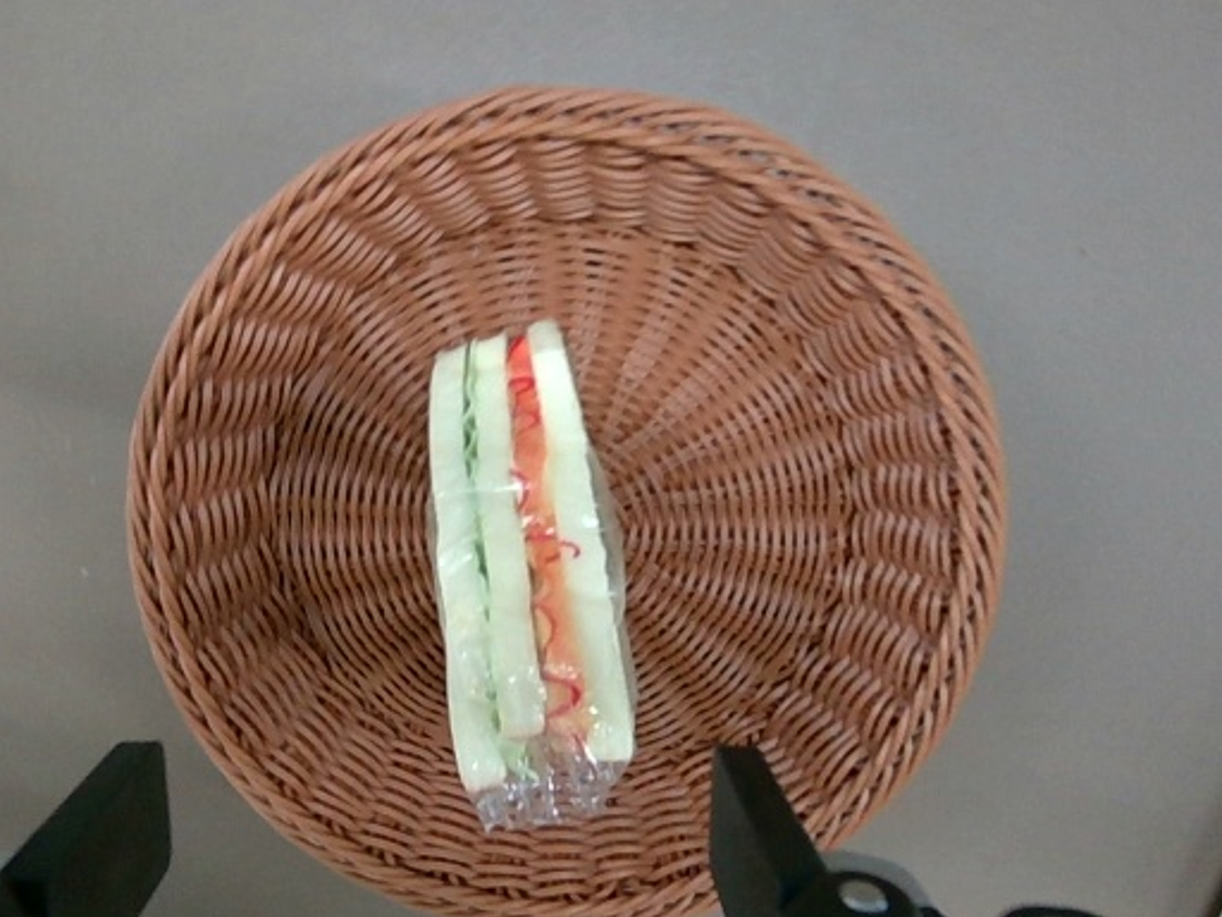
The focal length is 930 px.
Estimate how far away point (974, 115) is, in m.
0.328
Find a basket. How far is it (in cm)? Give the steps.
Position in the image: (294, 357)
Endpoints: (176, 698), (956, 315)
Apparent size = sqrt((956 - 176)**2 + (698 - 315)**2) = 869 px
Actual size ~ 29.1 cm
Depth = focal length * actual size / apparent size = 930 * 29.1 / 869 = 31.1 cm
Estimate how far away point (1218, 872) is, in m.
0.382
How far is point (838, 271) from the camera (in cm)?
29.3
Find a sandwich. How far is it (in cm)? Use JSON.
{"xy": [528, 571], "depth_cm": 26.5}
